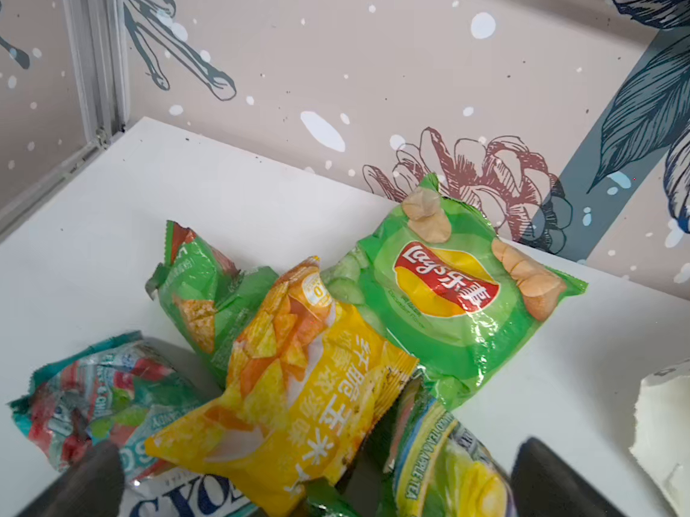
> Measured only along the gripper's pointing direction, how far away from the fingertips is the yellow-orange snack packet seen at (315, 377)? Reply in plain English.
Depth-wise, along the approach, the yellow-orange snack packet seen at (315, 377) lies in front of the fingers by 10.2 cm.
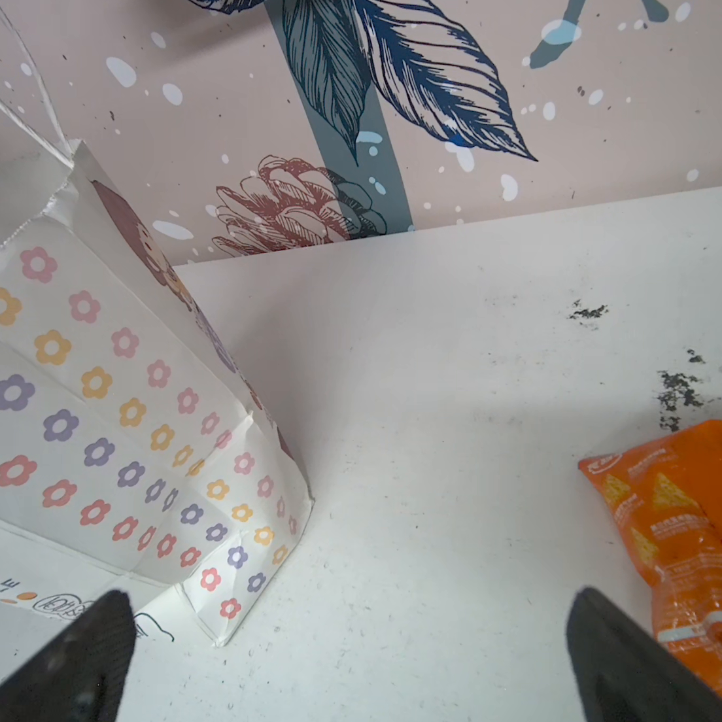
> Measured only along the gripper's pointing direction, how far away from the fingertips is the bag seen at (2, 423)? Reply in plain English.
Depth-wise, along the approach, the bag seen at (2, 423) lies in front of the fingers by 8.2 cm.
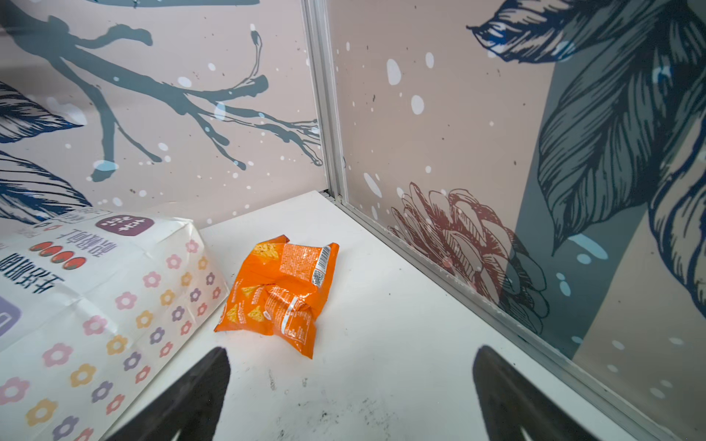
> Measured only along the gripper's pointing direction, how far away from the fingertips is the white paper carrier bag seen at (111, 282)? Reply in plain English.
Depth-wise, along the approach, the white paper carrier bag seen at (111, 282) lies in front of the fingers by 10.5 cm.
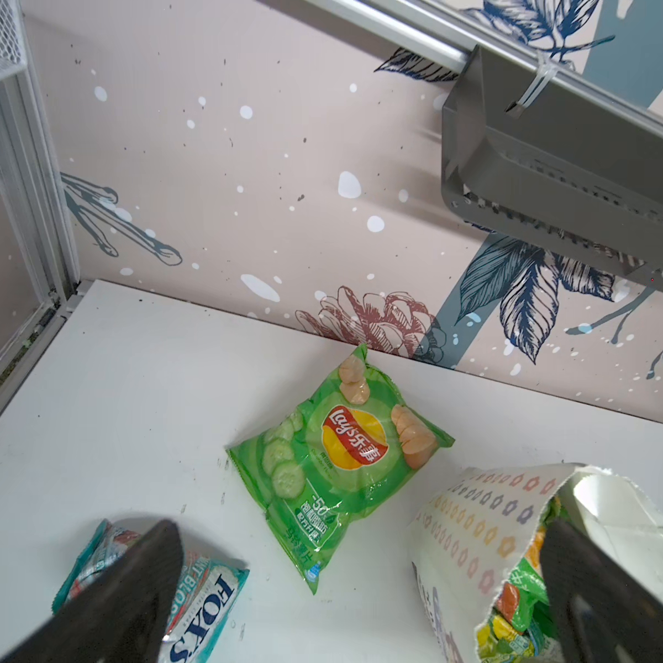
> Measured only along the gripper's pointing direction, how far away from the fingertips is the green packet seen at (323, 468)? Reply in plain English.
Depth-wise, along the approach, the green packet seen at (323, 468) lies in front of the fingers by 24.1 cm.
